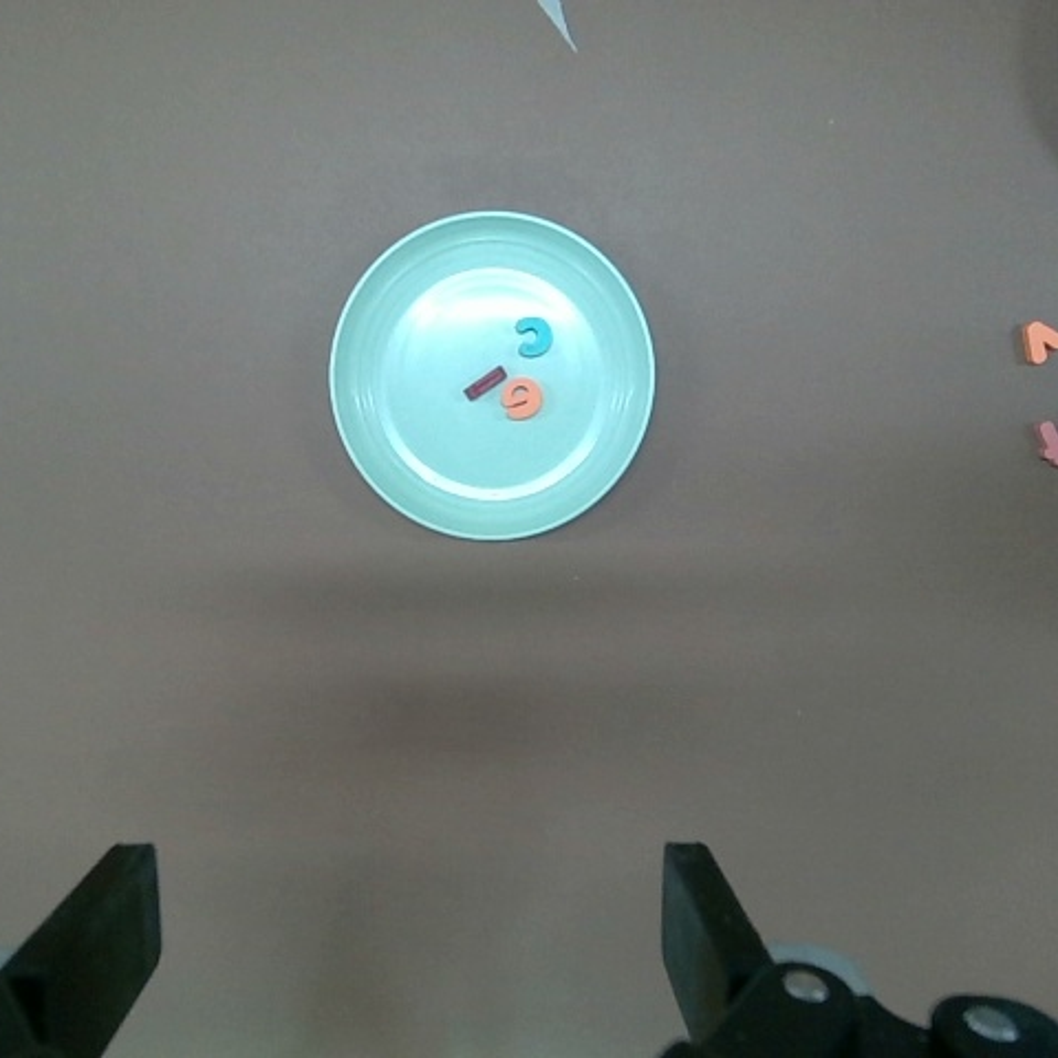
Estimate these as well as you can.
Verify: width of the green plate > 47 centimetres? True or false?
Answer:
False
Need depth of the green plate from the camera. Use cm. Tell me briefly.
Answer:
It's roughly 54.7 centimetres from the lens.
